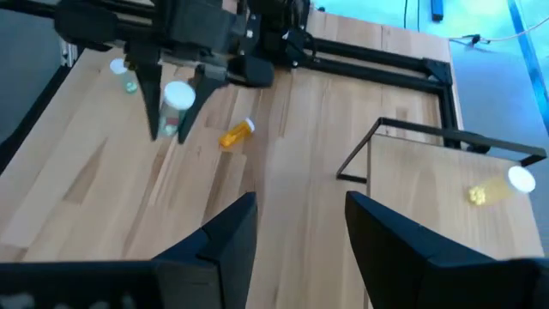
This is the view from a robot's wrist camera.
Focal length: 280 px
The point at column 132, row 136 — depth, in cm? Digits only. 46.7
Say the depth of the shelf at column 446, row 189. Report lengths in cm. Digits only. 32.0
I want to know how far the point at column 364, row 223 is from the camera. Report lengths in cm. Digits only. 8.7
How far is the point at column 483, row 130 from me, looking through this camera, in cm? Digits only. 166.2
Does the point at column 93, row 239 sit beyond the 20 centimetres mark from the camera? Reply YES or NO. YES
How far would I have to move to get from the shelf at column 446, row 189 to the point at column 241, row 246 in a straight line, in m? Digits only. 0.319
